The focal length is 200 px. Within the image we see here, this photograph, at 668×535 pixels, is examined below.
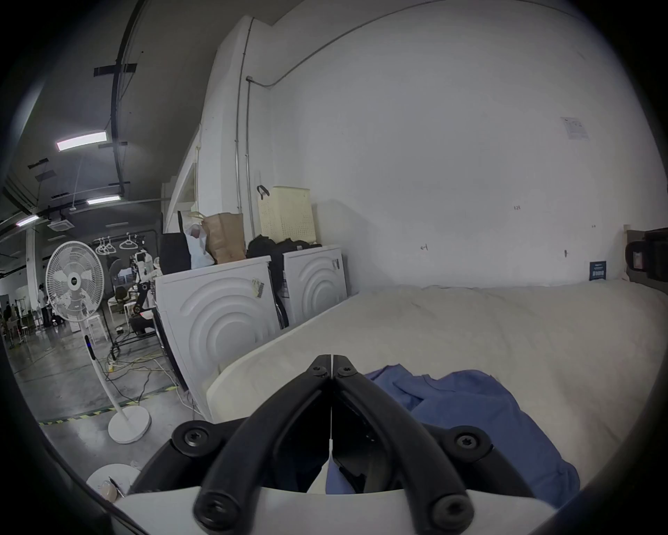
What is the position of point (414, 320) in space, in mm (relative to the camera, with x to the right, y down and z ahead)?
(314, 205, 721)

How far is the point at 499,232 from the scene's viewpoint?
0.894 metres

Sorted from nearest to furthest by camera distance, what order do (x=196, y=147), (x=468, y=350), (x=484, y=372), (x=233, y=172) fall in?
(x=484, y=372), (x=468, y=350), (x=233, y=172), (x=196, y=147)

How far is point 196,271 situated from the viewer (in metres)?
0.675

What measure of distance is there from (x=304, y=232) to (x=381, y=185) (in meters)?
0.683

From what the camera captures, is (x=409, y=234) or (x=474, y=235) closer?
(x=474, y=235)

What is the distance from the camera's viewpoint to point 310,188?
5.680 ft

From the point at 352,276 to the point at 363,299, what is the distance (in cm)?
52.8

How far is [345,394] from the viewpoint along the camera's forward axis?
0.242ft

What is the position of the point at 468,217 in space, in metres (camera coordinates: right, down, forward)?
(0.815, -0.312, 1.001)

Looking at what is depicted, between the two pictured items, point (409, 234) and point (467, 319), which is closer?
point (467, 319)

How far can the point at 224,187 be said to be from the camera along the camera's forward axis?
1592 mm

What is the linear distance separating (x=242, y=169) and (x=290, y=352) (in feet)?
6.113

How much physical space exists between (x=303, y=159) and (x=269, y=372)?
182.2cm

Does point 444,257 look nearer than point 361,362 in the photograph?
No

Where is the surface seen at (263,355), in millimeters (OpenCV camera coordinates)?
(-248, 303, 626)

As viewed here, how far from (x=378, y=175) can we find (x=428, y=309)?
0.998m

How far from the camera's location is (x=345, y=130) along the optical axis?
4.573 ft

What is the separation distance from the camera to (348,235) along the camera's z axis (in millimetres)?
1574

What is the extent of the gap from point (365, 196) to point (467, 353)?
4.106 feet

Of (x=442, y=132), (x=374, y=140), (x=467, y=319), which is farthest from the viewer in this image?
(x=374, y=140)

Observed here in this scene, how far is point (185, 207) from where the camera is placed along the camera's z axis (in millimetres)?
3579

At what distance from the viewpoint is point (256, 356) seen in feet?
2.036
